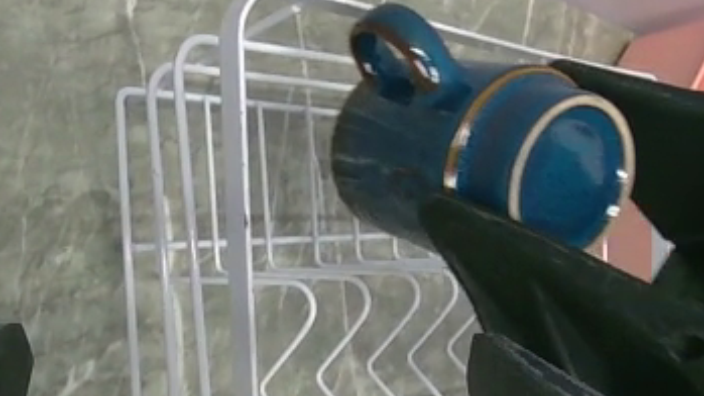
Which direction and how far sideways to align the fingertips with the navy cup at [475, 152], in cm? right by 6.1cm
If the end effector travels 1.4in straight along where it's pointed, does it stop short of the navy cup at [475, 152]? yes
